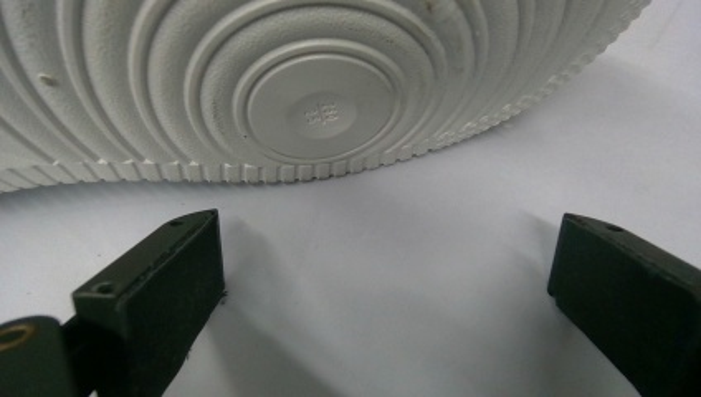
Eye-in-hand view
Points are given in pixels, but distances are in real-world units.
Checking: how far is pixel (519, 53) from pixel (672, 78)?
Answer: 4.2 in
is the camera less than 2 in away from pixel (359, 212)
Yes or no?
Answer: no
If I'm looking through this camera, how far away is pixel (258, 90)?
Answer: 2.6 in
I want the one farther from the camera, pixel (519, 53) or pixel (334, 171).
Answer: pixel (334, 171)
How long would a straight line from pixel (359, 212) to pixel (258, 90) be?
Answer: 2.2 in
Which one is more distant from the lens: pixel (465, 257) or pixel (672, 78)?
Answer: pixel (672, 78)
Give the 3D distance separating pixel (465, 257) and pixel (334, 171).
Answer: 1.8 in
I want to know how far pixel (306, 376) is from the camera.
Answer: 3.6 in
